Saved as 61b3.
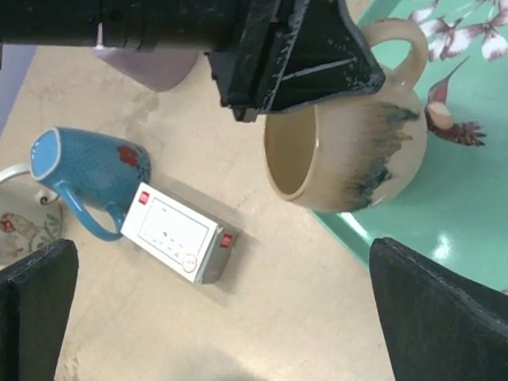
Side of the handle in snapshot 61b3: right.
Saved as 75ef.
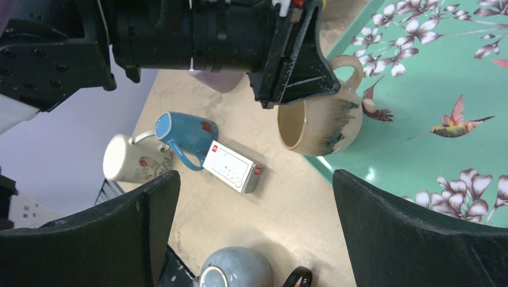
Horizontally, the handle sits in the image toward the right.
